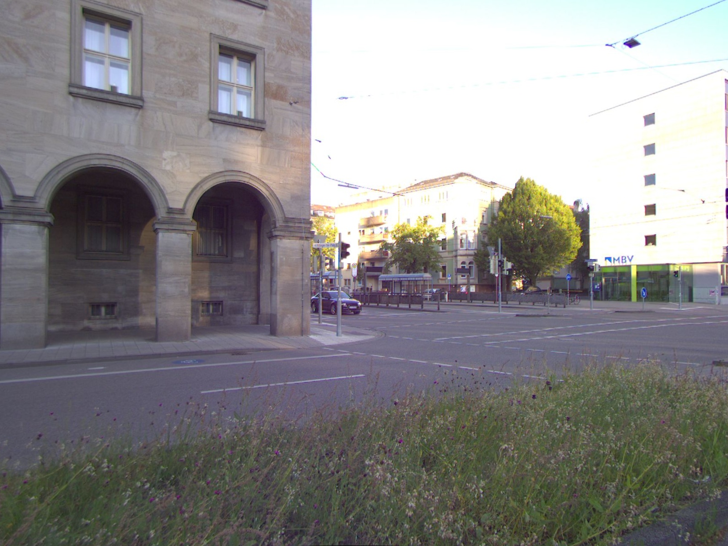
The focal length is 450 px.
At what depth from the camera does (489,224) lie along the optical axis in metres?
60.2

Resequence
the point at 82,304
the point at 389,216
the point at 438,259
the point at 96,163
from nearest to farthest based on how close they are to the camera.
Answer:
the point at 96,163, the point at 82,304, the point at 438,259, the point at 389,216

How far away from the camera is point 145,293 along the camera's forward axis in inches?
621

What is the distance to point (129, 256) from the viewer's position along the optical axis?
1553cm

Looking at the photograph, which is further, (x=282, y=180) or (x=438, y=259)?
(x=438, y=259)

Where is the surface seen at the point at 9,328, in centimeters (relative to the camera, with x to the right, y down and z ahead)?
(-888, 134, 1104)

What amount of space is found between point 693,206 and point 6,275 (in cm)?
5723

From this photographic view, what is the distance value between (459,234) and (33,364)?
197 ft

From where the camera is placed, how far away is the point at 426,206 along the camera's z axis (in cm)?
6799

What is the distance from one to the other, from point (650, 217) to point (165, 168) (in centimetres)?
5416

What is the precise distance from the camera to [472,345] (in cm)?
1244

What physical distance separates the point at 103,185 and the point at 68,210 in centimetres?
136

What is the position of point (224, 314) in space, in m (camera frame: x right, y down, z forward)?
(-5.40, 1.53, 17.19)

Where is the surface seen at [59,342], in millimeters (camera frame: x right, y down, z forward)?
(-8062, 1767, 11700)

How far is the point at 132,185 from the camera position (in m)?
15.6

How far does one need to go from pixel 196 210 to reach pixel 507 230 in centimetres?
4490

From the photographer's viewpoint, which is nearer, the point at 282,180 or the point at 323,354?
the point at 323,354

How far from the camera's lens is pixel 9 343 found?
1105 cm

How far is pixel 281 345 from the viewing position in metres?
12.9

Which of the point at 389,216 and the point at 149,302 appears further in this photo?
the point at 389,216

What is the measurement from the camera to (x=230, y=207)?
56.9 ft

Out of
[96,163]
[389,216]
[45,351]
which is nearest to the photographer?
[45,351]

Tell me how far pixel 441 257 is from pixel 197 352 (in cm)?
5679
